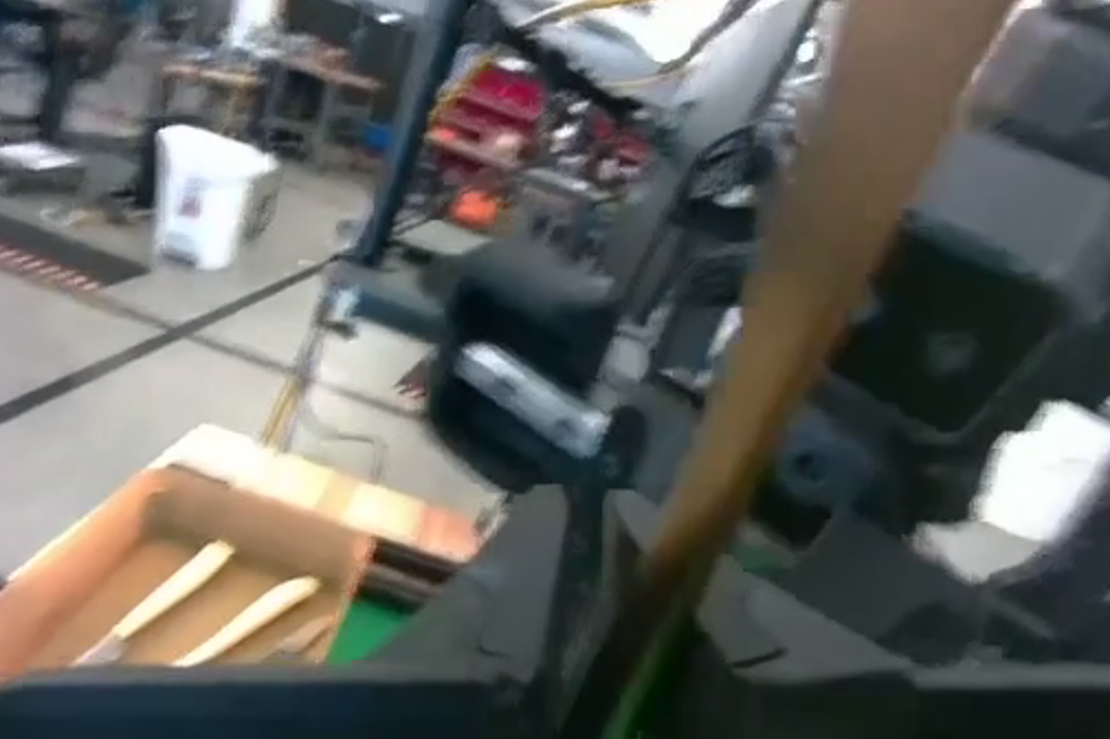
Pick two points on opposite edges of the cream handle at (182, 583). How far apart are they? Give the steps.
Physical span ≈ 11.2 cm
Endpoints: (118, 639), (228, 545)
Apparent span = √((228 − 118)² + (639 − 545)²) = 145 px
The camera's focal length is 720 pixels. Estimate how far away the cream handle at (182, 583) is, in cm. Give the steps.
Depth = focal length × physical span ÷ apparent span = 720 × 11.2 ÷ 145 = 55.6 cm
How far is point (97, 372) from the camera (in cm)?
243.8
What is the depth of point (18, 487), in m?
1.83
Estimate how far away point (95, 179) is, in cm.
401.2
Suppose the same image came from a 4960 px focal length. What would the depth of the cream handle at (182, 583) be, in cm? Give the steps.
Depth = focal length × physical span ÷ apparent span = 4960 × 11.2 ÷ 145 = 383.1 cm
